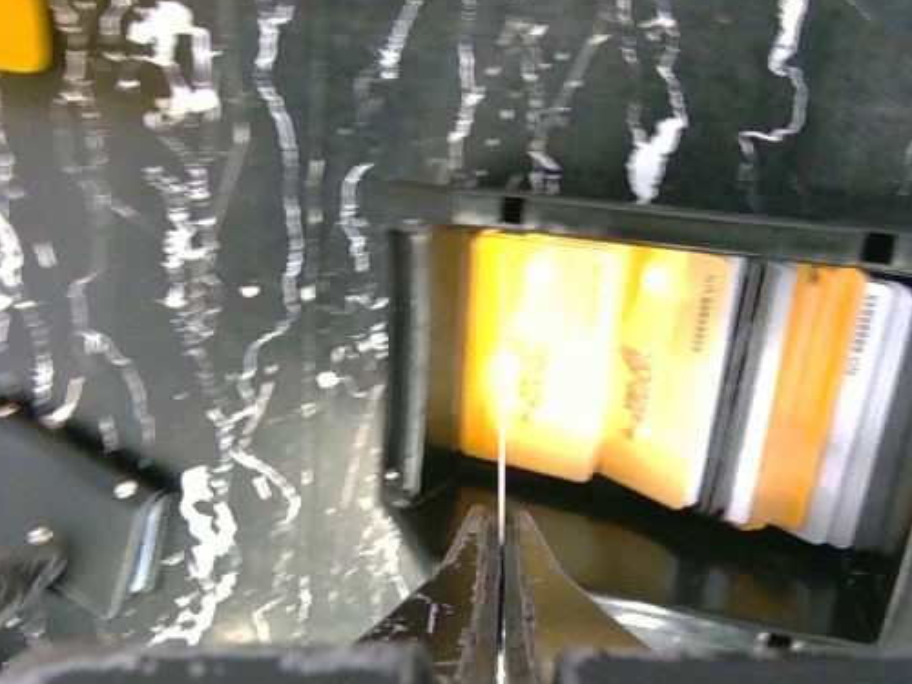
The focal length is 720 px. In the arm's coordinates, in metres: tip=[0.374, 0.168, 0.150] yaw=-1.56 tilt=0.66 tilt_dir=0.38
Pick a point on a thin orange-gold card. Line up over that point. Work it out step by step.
Thin orange-gold card: pixel (544, 292)
Spot straight below the gripper: (597, 406)
Gap right in the image ≈ -0.020 m
Gap up in the image ≈ 0.040 m
Image right, in the arm's axes = (cos(yaw), sin(yaw)) = (cos(-1.56), sin(-1.56)) = (0.011, -1.000)
Image up, in the arm's axes = (-sin(yaw), cos(yaw)) = (1.000, 0.011)
Move = gap right · image right + gap up · image up = -0.020 · (0.011, -1.000) + 0.040 · (1.000, 0.011) = (0.040, 0.020) m
New position = tip + move = (0.374, 0.168) + (0.040, 0.020) = (0.414, 0.188) m
Distance to move = √(0.040² + 0.020²) = 0.045 m
Lined up already (within 0.02 m)? 0.045 ≥ 0.02, so no
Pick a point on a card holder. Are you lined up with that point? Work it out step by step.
Card holder: pixel (37, 484)
Spot straight below the gripper: (597, 406)
Gap right in the image ≈ -0.276 m
Gap up in the image ≈ -0.054 m
Image right, in the arm's axes = (cos(yaw), sin(yaw)) = (cos(-1.56), sin(-1.56)) = (0.011, -1.000)
Image up, in the arm's axes = (-sin(yaw), cos(yaw)) = (1.000, 0.011)
Move = gap right · image right + gap up · image up = -0.276 · (0.011, -1.000) + (-0.054) · (1.000, 0.011) = (-0.057, 0.275) m
New position = tip + move = (0.374, 0.168) + (-0.057, 0.275) = (0.317, 0.443) m
Distance to move = √((-0.057)² + 0.275²) = 0.281 m
Lined up (within 0.02 m)? 0.281 ≥ 0.02, so no
